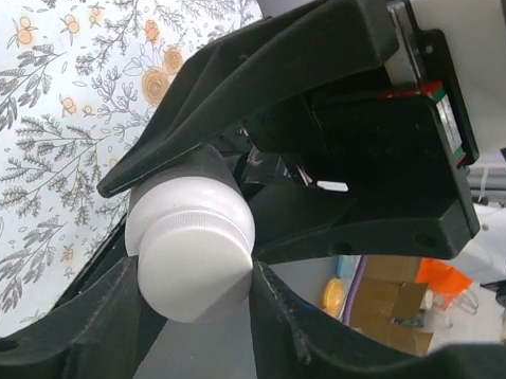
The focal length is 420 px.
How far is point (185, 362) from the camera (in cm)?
50.4
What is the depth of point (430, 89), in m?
0.128
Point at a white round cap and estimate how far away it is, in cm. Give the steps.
Pixel: (194, 272)
Endpoints: (138, 266), (252, 266)
Apparent size = 252 - 138 = 114 px
True size ≈ 3.7 cm
Depth = focal length · true size / apparent size = 420 · 3.7 / 114 = 13.6 cm
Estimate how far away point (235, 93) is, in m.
0.143
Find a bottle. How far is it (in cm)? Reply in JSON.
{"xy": [190, 226], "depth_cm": 13.1}
